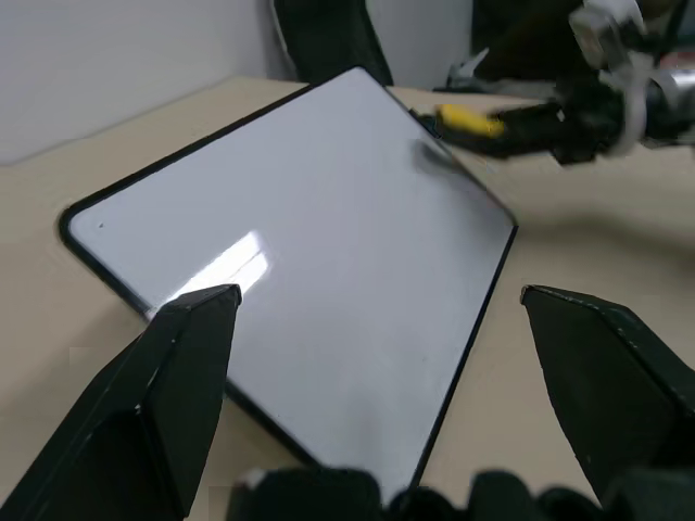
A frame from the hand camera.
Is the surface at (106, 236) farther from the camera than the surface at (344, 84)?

no

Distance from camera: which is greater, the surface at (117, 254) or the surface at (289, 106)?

That's the surface at (289, 106).

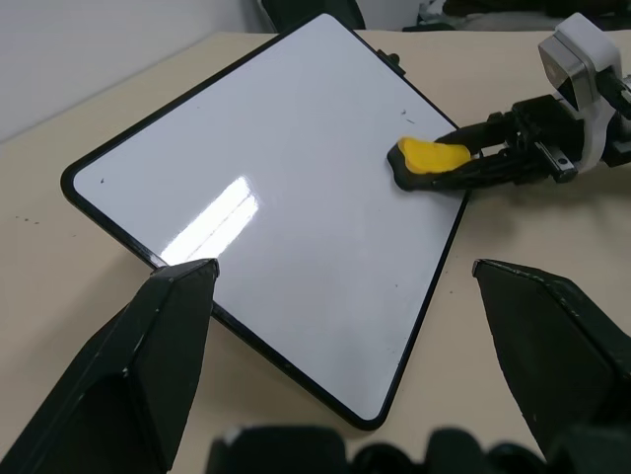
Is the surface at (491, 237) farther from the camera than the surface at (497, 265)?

yes

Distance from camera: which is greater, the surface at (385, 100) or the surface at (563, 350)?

That's the surface at (385, 100).

